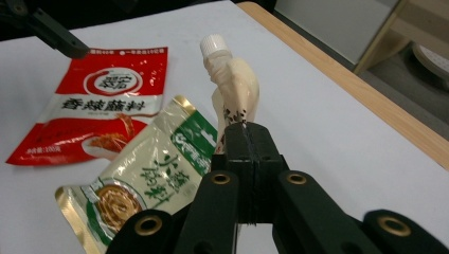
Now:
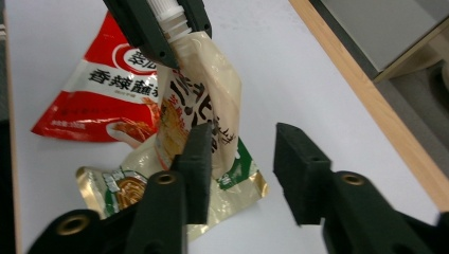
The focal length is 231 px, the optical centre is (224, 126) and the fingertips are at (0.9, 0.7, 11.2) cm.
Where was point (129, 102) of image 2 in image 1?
[103, 119]
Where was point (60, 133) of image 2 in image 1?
[37, 160]
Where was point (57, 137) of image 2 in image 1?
[34, 164]
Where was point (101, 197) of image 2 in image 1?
[82, 211]
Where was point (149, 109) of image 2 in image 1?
[123, 121]
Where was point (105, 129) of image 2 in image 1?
[81, 147]
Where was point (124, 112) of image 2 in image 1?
[98, 129]
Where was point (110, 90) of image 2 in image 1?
[83, 113]
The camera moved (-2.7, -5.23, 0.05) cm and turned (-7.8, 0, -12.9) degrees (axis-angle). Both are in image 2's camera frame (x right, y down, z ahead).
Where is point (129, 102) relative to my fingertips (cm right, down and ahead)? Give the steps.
Same point in image 1: (103, 119)
Lens distortion: small
Corrected for the turn = (103, 119) rotated by (7.8, 0, 12.9) degrees = (109, 60)
Shift in y = 60 − 102 = -42 px
Pixels from centre = 60 − 126 = -66 px
Depth = (focal length × move down − pixels from centre × move ahead) ÷ shift = (231 × (-5.23) − (-66) × 0.05) ÷ (-42) = (-1208.13 − (-3.3)) ÷ (-42) = -1204.83 ÷ (-42) = 28.7 cm
Right of the camera = (x − centre x) × depth ÷ focal length = (129 − 224) × 28.7 ÷ 231 = -11.8 cm
Down from the camera = (y − centre y) × depth ÷ focal length = (102 − 126) × 28.7 ÷ 231 = -3.0 cm
From the fingertips = (right, down, depth) − fingertips = (-11.8, -3.0, 28.7) − (0.9, 0.7, 11.2) = (-12.7, -3.7, 17.5) cm
Between the fingers? no
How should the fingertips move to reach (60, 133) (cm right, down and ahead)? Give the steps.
Same point in image 1: (37, 160)
Lens distortion: small
Corrected for the turn = (37, 160) rotated by (7.8, 0, 12.9) degrees = (37, 86)
Shift in y = 86 − 133 = -47 px
Pixels from centre = 86 − 126 = -40 px
Depth = (focal length × move down − pixels from centre × move ahead) ÷ shift = (231 × (-5.23) − (-40) × 0.05) ÷ (-47) = (-1208.13 − (-2)) ÷ (-47) = -1206.13 ÷ (-47) = 25.7 cm
Right of the camera ≈ -18.4 cm
Down from the camera ≈ 0.8 cm
From the fingertips = (right, down, depth) − fingertips = (-18.4, 0.8, 25.7) − (0.9, 0.7, 11.2) = (-19.3, 0.1, 14.5) cm
Between the fingers? no
